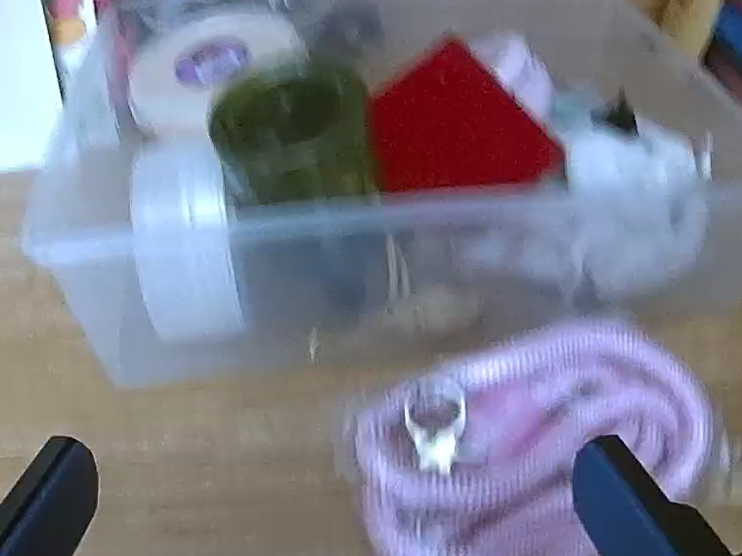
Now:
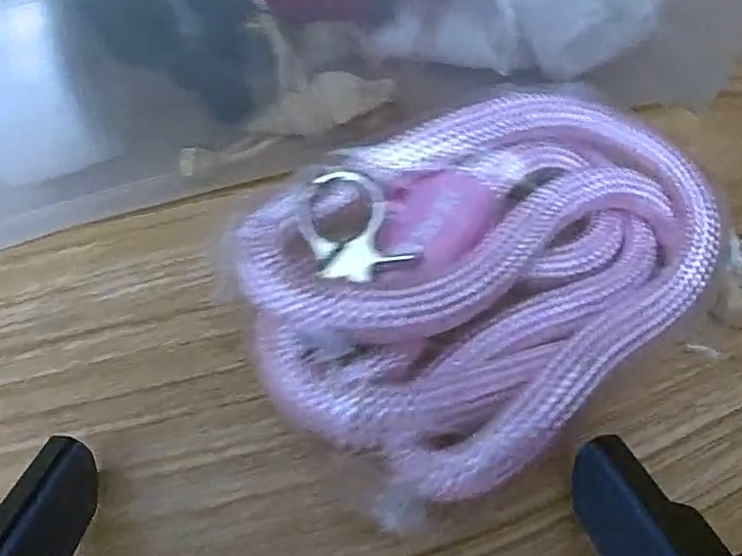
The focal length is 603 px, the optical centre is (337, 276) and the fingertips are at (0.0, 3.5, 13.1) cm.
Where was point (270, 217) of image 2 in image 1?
[381, 414]
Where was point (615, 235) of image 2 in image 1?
[632, 437]
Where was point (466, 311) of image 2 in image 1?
[517, 494]
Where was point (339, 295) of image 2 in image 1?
[428, 480]
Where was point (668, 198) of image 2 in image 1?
[676, 414]
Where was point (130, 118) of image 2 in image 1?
[267, 298]
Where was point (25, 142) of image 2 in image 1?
[193, 316]
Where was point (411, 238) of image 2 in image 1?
[482, 440]
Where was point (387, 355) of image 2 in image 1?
[457, 519]
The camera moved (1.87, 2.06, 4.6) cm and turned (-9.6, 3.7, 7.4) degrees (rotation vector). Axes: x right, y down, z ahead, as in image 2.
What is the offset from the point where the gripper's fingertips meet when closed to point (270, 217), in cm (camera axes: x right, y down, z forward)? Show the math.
Match in image 1: (381, 414)
Lens distortion: small
With the camera's turn undone = (381, 414) rotated by (9.6, -3.7, -7.4) degrees = (352, 307)
Shift in y = 307 − 217 = 90 px
Pixels from centre = 307 − 276 = 31 px
Depth = (focal length × move down − pixels from centre × move ahead) / shift = (603 × 2.06 − 31 × 4.6) / 90 = (1242.18 − 142.6) / 90 = 1099.58 / 90 = 12.2 cm
Right of the camera = (x − centre x) × depth / focal length = (270 − 337) × 12.2 / 603 = -1.4 cm
Down from the camera = (y − centre y) × depth / focal length = (217 − 276) × 12.2 / 603 = -1.2 cm
Offset = (right, down, depth) − fingertips = (-1.4, -1.2, 12.2) − (0.0, 3.5, 13.1) = (-1.4, -4.7, -0.9) cm
Between the fingers? no
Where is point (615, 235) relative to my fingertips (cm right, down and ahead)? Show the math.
Match in image 1: (632, 437)
Lens distortion: too large to triangulate
Depth ≈ 13.5 cm
Right of the camera ≈ 6.8 cm
Down from the camera ≈ -1.0 cm
Offset = (right, down, depth) − fingertips = (6.8, -1.0, 13.5) − (0.0, 3.5, 13.1) = (6.8, -4.5, 0.4) cm
Between the fingers? no
